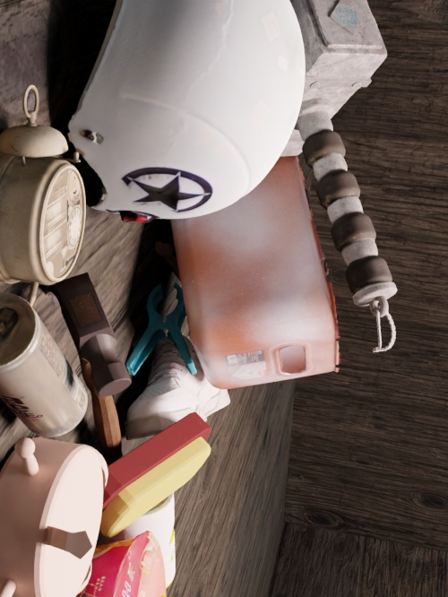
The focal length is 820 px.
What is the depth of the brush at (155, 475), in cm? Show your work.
Edges: (103, 509), (210, 430)
Actual size across the line of sight ≈ 13.0 cm
Size in pixels = √((210 - 103)² + (509 - 430)²) = 133 px
Distance = focal length · actual size / size in pixels = 820 · 13.0 / 133 = 80.2 cm
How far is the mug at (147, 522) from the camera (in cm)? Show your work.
Edges: (169, 494), (169, 586)
Actual size across the line of sight ≈ 9.7 cm
Size in pixels = 586 - 494 = 92 px
Distance = focal length · actual size / size in pixels = 820 · 9.7 / 92 = 86.5 cm
